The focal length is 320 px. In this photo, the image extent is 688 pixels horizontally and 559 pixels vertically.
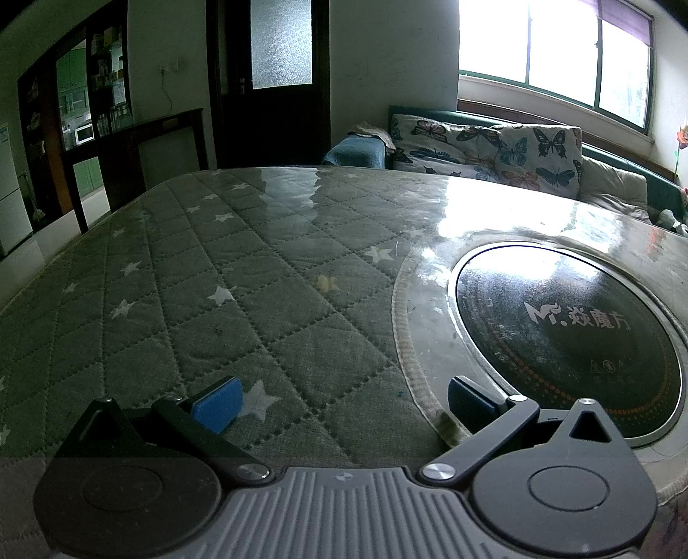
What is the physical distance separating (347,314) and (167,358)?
12.0 cm

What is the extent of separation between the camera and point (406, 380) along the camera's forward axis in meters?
0.17

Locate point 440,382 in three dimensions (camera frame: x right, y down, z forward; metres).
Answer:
(0.051, 0.045, 0.167)

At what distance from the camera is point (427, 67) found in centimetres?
148.2

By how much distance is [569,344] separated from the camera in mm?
187

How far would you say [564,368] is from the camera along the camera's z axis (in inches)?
6.74

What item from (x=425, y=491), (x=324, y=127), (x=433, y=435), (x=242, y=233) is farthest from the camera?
(x=324, y=127)

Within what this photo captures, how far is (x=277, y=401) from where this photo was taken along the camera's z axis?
6.07 inches

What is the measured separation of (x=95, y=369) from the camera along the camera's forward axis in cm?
16.0

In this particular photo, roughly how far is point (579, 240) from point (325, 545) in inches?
16.57

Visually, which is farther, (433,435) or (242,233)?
(242,233)

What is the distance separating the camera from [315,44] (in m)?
1.55

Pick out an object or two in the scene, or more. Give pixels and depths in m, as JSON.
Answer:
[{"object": "quilted green star-patterned table cover", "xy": [241, 275], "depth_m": 0.245}, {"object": "black induction hob", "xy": [568, 340], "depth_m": 0.190}]

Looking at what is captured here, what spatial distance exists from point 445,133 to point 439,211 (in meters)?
1.45

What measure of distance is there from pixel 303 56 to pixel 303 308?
2.43 meters

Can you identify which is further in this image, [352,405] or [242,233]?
[242,233]

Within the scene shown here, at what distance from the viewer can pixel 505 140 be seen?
1.44 metres

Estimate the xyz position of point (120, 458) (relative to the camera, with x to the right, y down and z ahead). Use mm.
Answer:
(-55, 38, 55)
